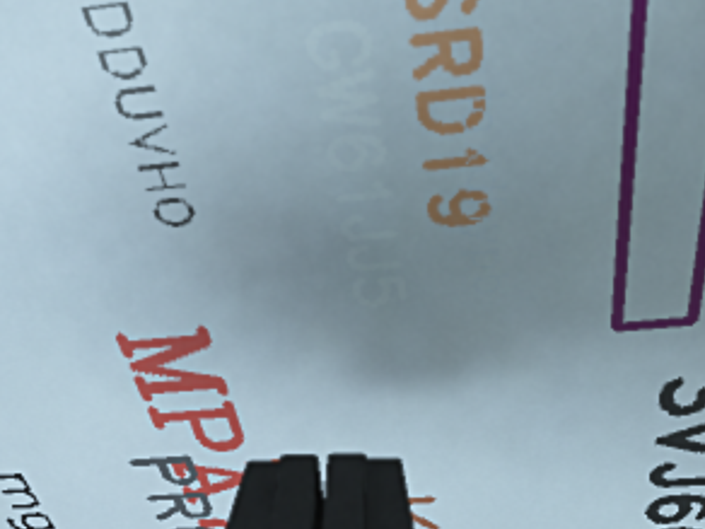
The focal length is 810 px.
deeper of the point at (587, 92) and the point at (636, 356) = The point at (636, 356)
distance camera to the point at (51, 262) = 11.5 centimeters
the point at (505, 160) / the point at (440, 464) distance = 5.7 centimeters
depth to the point at (505, 160) = 10.2 centimeters
closer one (the point at (440, 464), the point at (394, 136)) = The point at (394, 136)
